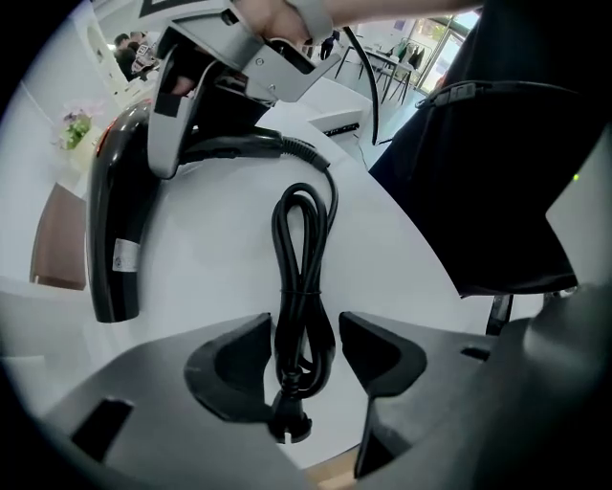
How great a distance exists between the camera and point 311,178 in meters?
0.145

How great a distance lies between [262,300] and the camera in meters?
0.107

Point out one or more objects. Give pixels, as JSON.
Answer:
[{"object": "bundled cord", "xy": [304, 239]}]

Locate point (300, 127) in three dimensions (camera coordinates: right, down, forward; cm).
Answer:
(-1.0, -16.6, 17.4)

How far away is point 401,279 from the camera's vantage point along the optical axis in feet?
0.426

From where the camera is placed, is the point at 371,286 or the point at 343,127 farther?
the point at 343,127

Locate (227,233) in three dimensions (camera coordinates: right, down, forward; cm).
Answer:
(-7.2, -0.9, 12.0)

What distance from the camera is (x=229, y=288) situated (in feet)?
0.352

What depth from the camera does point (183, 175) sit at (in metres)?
0.135

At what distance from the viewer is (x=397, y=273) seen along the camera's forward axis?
132 millimetres

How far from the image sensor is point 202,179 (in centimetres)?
13.4

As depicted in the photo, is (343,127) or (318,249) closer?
(318,249)

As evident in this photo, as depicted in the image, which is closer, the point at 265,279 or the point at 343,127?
the point at 265,279

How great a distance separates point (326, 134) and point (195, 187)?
32.4cm

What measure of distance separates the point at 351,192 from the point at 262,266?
0.119 m

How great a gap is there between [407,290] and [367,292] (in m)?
0.048

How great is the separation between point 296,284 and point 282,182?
10.1 cm

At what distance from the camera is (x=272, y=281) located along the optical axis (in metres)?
0.112
